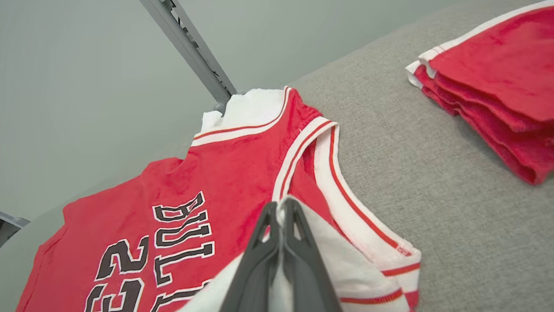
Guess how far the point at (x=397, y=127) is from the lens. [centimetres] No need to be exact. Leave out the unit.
22

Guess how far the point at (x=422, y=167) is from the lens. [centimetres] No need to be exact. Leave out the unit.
18

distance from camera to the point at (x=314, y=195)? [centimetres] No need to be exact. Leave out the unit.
19

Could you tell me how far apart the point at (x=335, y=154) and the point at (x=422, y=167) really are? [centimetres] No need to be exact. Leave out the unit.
7

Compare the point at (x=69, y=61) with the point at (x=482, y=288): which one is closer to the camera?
point at (x=482, y=288)

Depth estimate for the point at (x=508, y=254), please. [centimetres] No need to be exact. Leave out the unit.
12

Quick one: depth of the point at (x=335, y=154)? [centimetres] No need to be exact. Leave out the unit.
22

